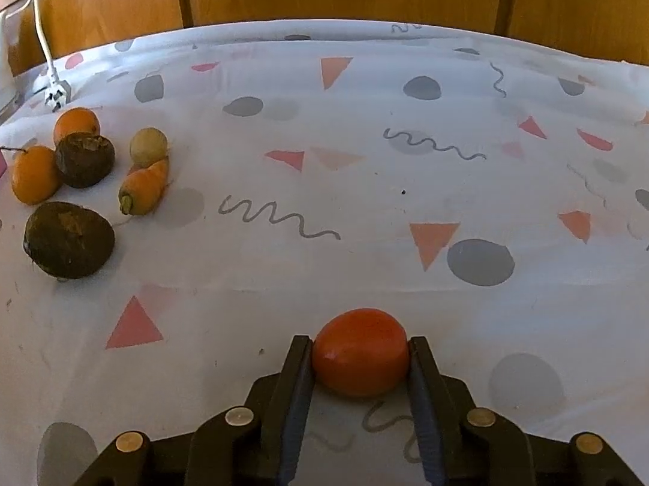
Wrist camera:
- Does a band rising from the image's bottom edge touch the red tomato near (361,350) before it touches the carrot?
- Yes.
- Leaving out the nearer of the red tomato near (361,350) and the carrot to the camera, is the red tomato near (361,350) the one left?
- No.
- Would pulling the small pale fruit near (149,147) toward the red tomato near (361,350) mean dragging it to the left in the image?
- No.
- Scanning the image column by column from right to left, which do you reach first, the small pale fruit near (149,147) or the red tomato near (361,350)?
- The red tomato.
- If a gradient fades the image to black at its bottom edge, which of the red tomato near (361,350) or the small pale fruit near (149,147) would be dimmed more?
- The red tomato.
